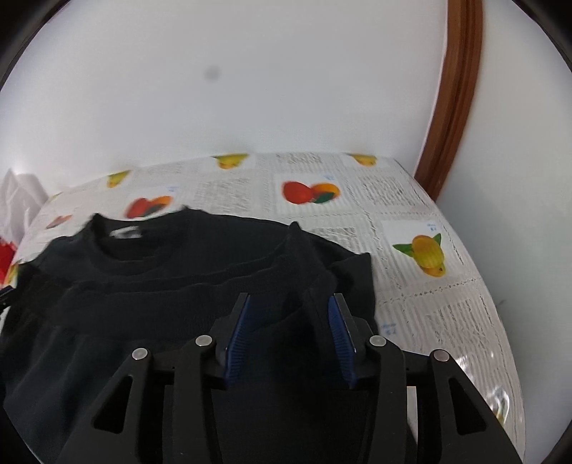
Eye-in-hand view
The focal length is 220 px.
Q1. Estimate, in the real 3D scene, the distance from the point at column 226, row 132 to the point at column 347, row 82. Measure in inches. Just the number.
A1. 9.0

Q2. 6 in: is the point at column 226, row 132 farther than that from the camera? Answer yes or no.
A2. Yes

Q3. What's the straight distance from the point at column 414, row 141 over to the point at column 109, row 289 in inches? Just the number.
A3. 22.4

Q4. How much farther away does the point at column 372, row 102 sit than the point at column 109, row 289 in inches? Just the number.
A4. 6.1

